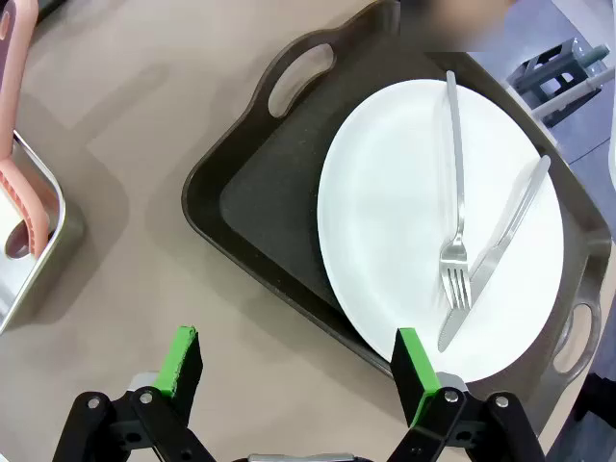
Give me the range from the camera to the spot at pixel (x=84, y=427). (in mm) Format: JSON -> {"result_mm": 69}
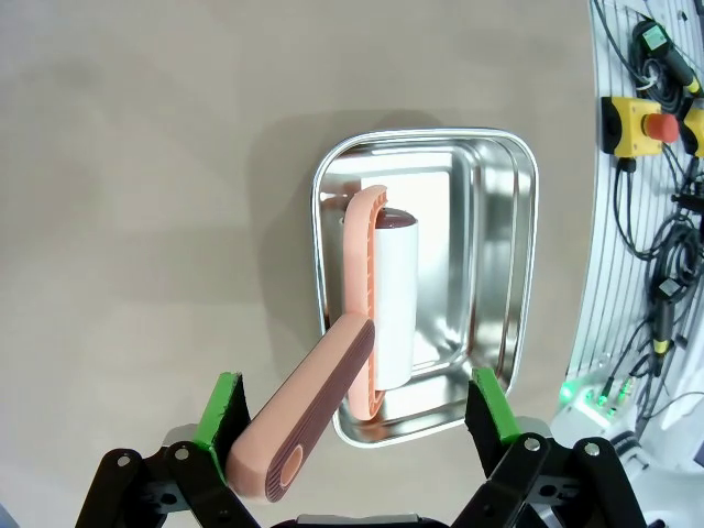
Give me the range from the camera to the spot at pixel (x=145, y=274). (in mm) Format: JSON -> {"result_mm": 218}
